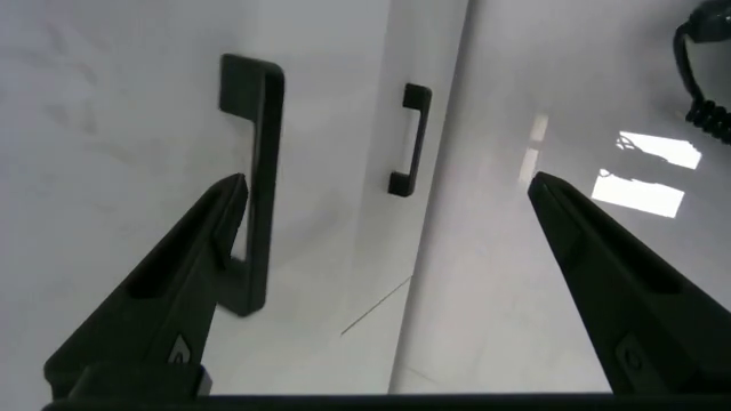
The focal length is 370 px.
Prompt: distance camera the spot at pixel (318, 111)
Measure in cm. Roughly is fine.
Response: 23 centimetres.

Prompt: Give me the depth of the spot at pixel (698, 87). Measure in cm. Roughly is fine.
Response: 36 centimetres.

Prompt: From this vantage point, how far off is the spot at pixel (147, 43) (cm)? Roughly is fine.
Response: 14 centimetres.

